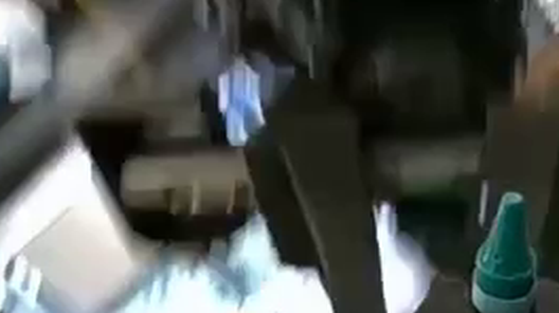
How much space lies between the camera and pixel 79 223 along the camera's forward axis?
400.9 centimetres

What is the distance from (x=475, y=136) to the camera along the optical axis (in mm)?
188

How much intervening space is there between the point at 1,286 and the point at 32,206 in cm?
45.0

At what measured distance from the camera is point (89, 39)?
3.65m

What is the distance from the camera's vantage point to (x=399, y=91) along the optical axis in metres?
0.20

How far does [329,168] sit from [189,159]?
0.06 meters

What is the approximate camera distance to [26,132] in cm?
388.3

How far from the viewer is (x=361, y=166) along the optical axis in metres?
0.18

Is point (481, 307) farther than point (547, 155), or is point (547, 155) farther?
point (547, 155)

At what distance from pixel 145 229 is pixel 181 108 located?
0.04 meters

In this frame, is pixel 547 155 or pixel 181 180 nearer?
pixel 547 155

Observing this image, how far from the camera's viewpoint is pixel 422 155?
0.613 ft

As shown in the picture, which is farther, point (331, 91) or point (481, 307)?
point (331, 91)

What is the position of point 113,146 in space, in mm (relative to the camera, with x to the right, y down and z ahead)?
(-47, -2, 219)

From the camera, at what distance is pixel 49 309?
3948 millimetres

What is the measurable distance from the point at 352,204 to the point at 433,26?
62 millimetres

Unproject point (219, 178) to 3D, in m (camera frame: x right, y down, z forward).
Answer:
(-0.017, 0.007, 0.221)

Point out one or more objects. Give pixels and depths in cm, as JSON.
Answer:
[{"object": "teal-tipped crayon", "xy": [498, 284], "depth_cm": 8.6}]
